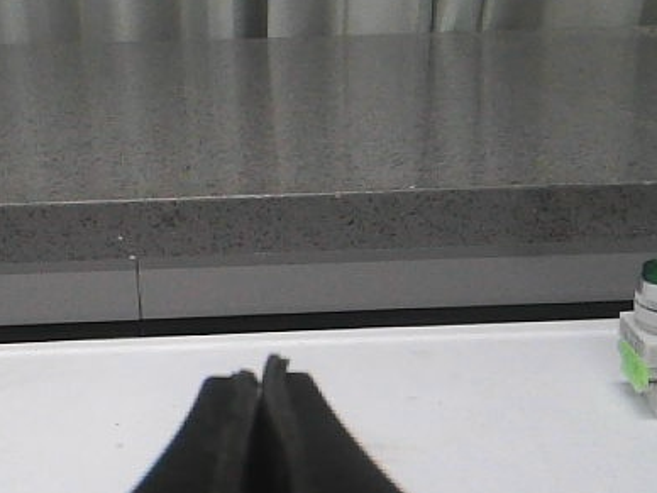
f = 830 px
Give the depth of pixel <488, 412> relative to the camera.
around 18.3in
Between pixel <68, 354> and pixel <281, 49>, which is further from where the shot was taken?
pixel <281, 49>
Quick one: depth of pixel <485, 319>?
around 22.4in
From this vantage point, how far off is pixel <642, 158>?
around 22.2in
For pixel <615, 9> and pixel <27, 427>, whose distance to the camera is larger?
pixel <615, 9>
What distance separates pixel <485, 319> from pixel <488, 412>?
around 4.5in
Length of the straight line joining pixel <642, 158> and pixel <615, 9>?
around 25.6in
